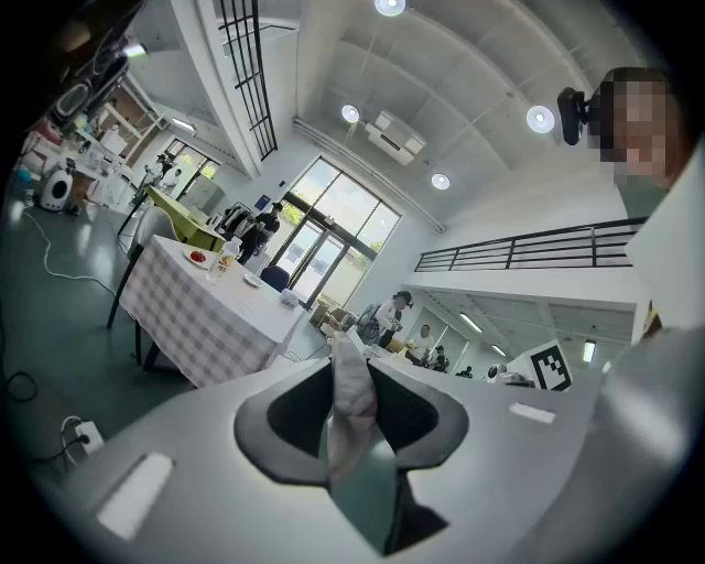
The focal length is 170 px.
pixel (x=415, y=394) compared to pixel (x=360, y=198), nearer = pixel (x=415, y=394)
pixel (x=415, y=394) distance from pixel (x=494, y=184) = 616 cm
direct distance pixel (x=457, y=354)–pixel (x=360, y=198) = 678 cm
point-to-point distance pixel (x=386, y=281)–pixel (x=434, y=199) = 324 cm
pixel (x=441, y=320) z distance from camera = 547 cm
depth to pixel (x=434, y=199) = 496 cm
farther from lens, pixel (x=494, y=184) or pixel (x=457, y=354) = pixel (x=457, y=354)
